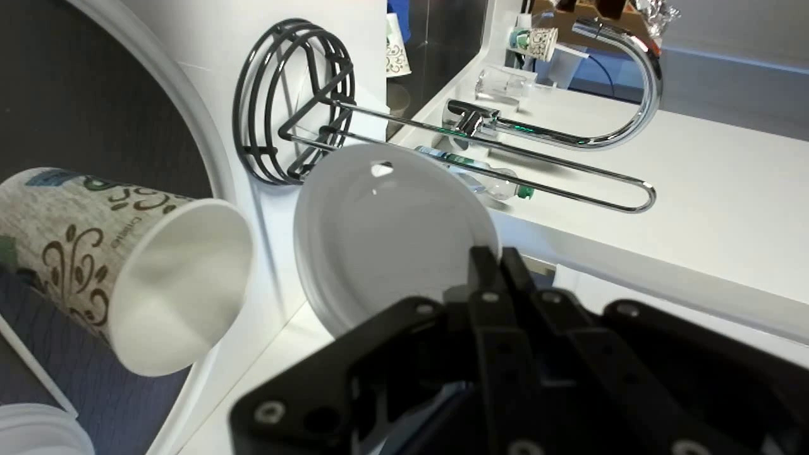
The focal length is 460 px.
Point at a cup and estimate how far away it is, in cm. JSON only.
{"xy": [133, 251], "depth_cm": 19.2}
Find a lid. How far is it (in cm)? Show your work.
Pixel: (392, 220)
Edges: (296, 256), (475, 196)
Span in pixels = sqrt((475 - 296)^2 + (256 - 196)^2) = 189 px
Actual span: about 8.2 cm
Depth = focal length * actual span / span in pixels = 460 * 8.2 / 189 = 20.0 cm
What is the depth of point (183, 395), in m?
0.429
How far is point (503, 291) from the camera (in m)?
0.133
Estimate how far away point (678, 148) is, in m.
1.029
